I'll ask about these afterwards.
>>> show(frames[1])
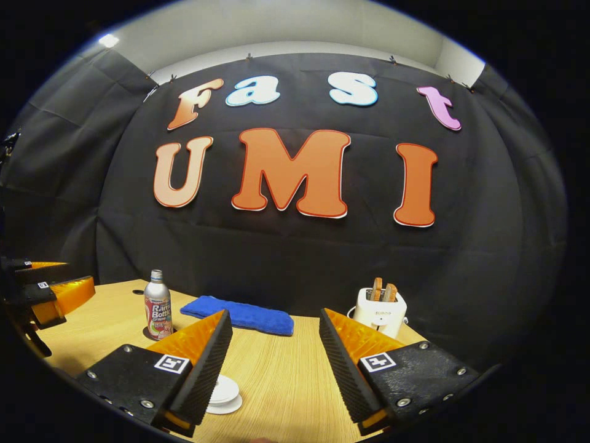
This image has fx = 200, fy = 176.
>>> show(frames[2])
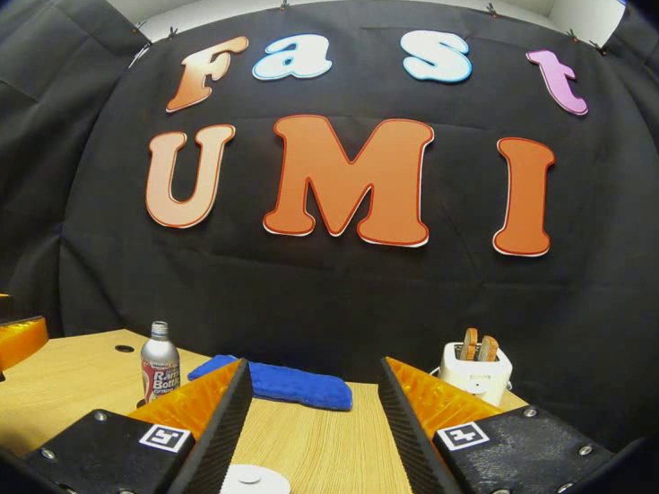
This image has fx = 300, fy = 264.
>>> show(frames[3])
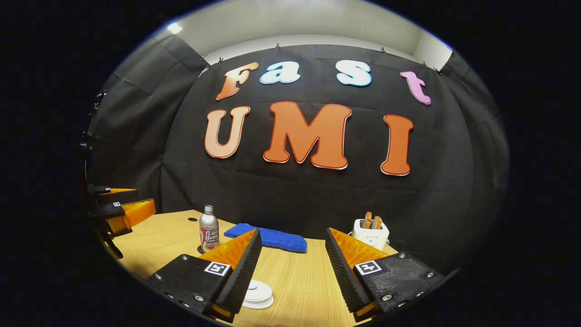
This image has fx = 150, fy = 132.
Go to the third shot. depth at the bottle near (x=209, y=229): 336 millimetres
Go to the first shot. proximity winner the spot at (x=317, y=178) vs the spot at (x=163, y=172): the spot at (x=317, y=178)
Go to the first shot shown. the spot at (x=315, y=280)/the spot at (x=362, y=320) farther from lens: the spot at (x=315, y=280)
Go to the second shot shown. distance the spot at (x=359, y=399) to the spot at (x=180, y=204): 705 millimetres
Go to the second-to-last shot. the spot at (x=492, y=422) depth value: 69 millimetres
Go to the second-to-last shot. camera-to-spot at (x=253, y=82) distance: 660 millimetres
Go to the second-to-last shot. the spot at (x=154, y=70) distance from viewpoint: 726 millimetres
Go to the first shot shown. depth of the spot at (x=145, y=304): 298 millimetres
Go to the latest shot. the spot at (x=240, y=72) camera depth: 711 millimetres
